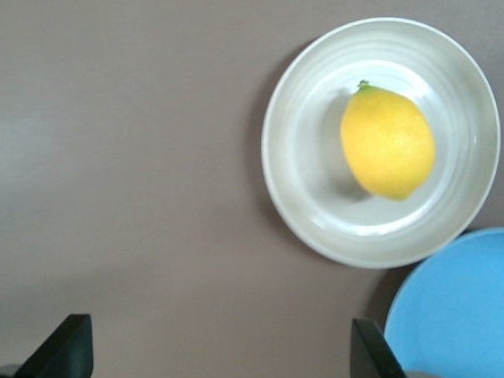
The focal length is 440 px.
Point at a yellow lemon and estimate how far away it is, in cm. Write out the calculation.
Location: (387, 142)
Edges: (340, 127), (434, 162)
Size in the image = sqrt((434 - 340)^2 + (162 - 127)^2) = 100 px
Real size: about 7.1 cm
Distance from the camera = focal length * real size / size in the image = 440 * 7.1 / 100 = 31.2 cm
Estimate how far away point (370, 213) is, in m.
0.367
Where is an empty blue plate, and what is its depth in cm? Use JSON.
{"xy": [490, 315], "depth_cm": 39.8}
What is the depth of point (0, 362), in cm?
35.0
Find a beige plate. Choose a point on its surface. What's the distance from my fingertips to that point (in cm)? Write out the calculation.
Where the fingertips would meet: at (222, 339), depth: about 16.4 cm
Beige plate: at (303, 191), depth: about 35.6 cm
Forward = object depth - fingertip depth = 35.6 - 16.4 = 19.2 cm
Right of the fingertips: about 5.4 cm
Down from the fingertips: about -4.7 cm
Straight-line distance = sqrt(forward^2 + right^2 + down^2) = sqrt(19.2^2 + 5.4^2 + (-4.7)^2) = 20.5 cm
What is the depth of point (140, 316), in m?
0.362
